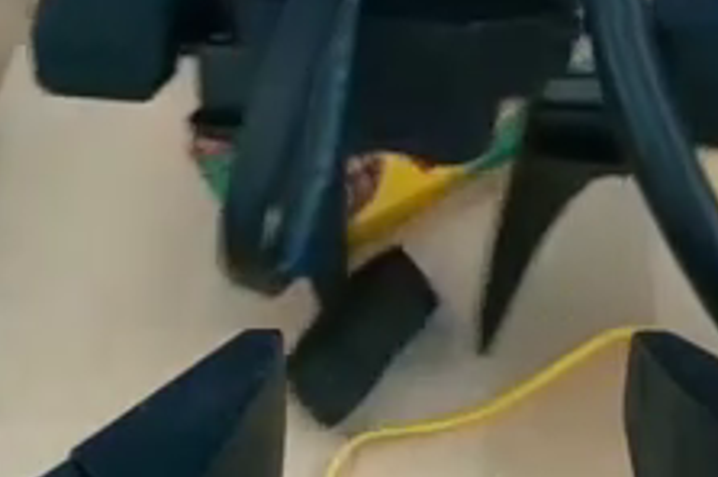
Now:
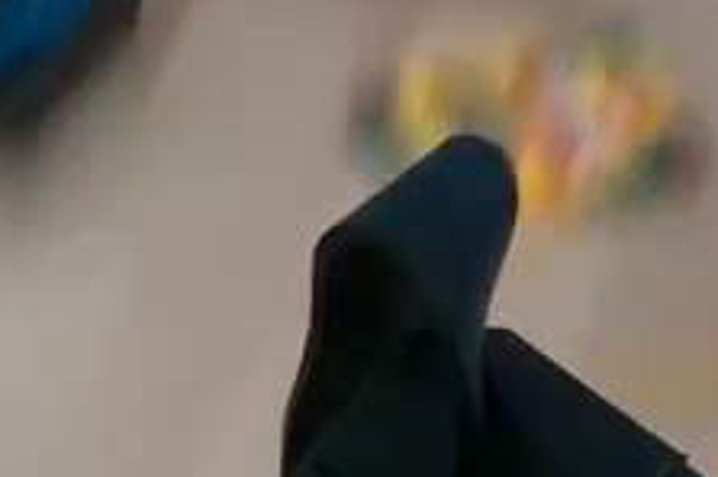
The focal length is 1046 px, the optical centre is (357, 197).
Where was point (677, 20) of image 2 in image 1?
out of view
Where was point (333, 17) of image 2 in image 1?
hidden
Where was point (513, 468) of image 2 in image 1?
on the gripper
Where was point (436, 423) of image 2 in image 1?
on the gripper
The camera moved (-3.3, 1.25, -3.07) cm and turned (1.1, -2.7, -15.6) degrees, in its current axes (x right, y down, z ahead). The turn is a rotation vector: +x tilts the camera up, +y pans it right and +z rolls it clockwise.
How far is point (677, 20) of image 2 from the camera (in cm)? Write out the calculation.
In image 1: out of view, so can't triangulate
Depth ≈ 43.2 cm
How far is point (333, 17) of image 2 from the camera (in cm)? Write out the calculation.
In image 1: hidden, so can't triangulate
Depth ≈ 43.0 cm
